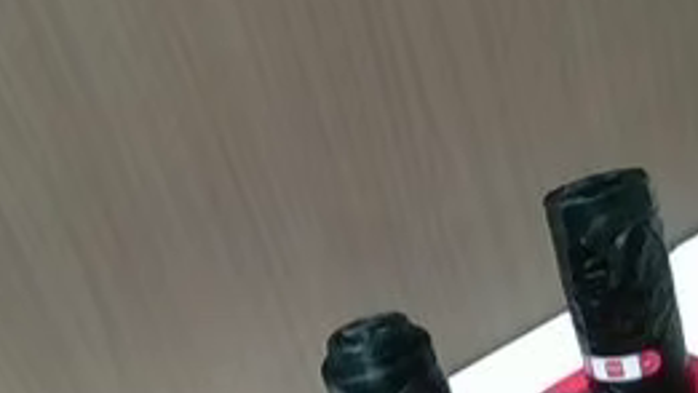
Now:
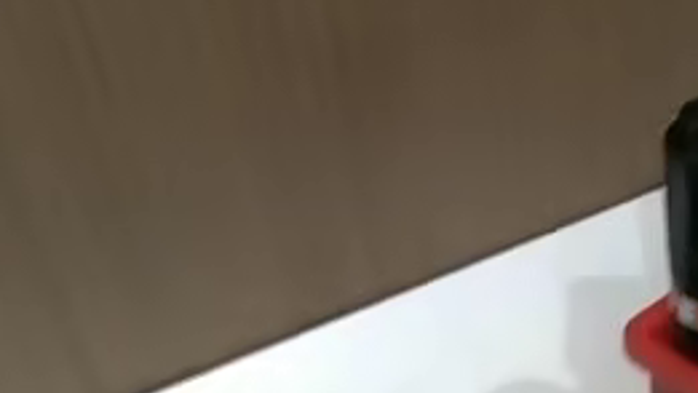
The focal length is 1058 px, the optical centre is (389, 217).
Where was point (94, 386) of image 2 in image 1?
out of view
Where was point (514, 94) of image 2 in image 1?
[290, 309]
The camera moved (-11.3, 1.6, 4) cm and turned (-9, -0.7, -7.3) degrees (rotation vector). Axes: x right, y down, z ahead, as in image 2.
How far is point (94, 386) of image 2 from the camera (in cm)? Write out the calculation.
In image 1: out of view, so can't triangulate
Depth by eye ≈ 51.4 cm
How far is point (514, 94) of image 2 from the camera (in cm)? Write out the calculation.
In image 1: (290, 309)
Lens distortion: small
With the camera's turn undone = (290, 309) rotated by (9, 0.7, 7.3) degrees = (303, 130)
Shift in x = 303 - 514 = -211 px
Pixels from centre = 303 - 389 = -86 px
Depth = (focal length × move right - pixels from centre × move ahead) / shift = (1058 × (-11.3) - (-86) × 4) / (-211) = (-11955.4 - (-344)) / (-211) = -11611.4 / (-211) = 55.0 cm
